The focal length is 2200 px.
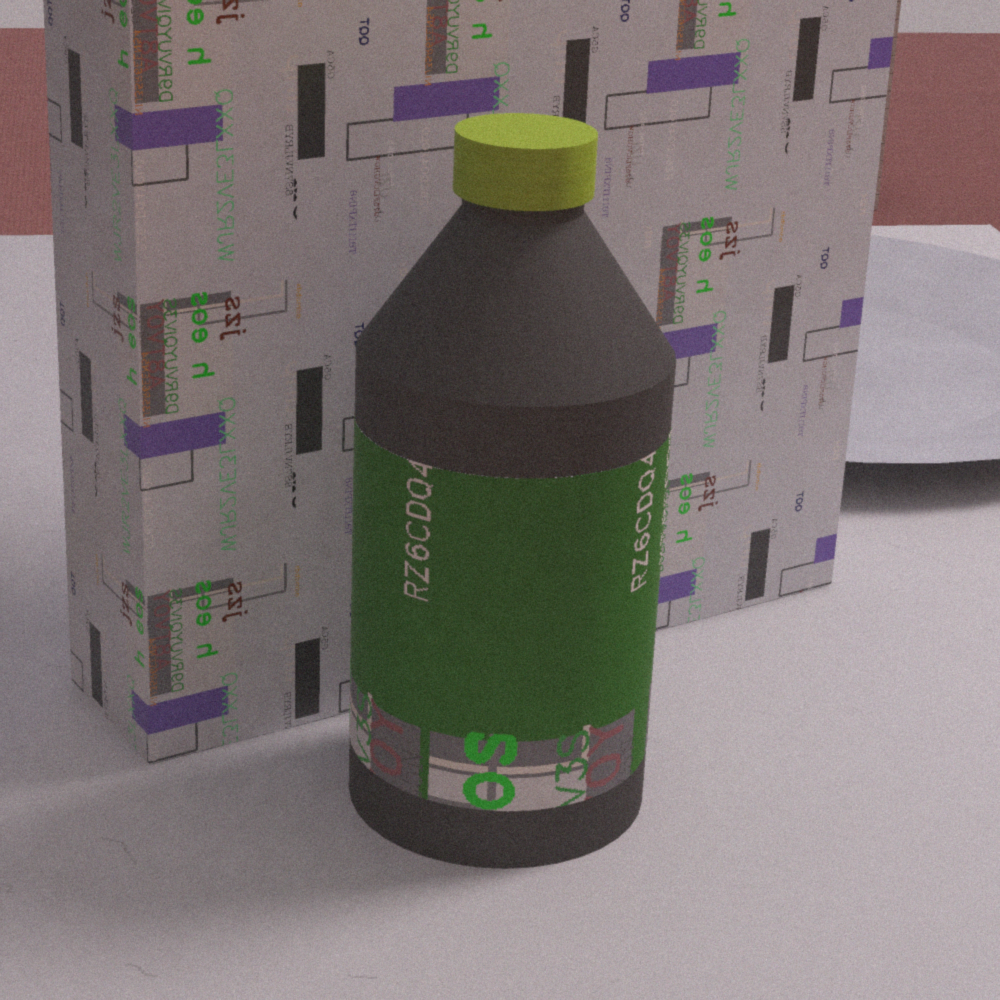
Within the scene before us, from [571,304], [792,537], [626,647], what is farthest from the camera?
[792,537]

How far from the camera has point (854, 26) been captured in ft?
1.834

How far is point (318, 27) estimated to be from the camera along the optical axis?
476 millimetres

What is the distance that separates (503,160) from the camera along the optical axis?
44.6 centimetres

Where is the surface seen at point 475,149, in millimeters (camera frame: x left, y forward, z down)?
(5, 449, -72)

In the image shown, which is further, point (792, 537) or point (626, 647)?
point (792, 537)

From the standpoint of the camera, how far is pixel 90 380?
20.04 inches

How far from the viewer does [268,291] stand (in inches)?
19.43

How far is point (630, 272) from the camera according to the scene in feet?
1.799

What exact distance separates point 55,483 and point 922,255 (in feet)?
1.249

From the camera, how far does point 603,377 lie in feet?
1.481

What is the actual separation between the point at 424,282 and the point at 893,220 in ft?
11.643

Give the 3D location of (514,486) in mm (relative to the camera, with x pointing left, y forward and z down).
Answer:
(-3, 452, -3)

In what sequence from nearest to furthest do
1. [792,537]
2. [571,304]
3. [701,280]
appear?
[571,304]
[701,280]
[792,537]

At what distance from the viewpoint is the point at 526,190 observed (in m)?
0.448

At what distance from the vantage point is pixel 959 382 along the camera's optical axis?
780 mm

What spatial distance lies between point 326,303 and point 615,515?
3.53 inches

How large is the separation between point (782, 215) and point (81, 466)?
190 millimetres

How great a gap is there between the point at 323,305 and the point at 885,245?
0.438 metres

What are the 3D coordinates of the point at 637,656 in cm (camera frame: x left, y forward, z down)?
(-3.0, 48.7, 3.5)

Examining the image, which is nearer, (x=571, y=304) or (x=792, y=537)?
(x=571, y=304)

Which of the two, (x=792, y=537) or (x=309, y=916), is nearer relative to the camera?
(x=309, y=916)

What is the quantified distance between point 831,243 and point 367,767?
0.194 m
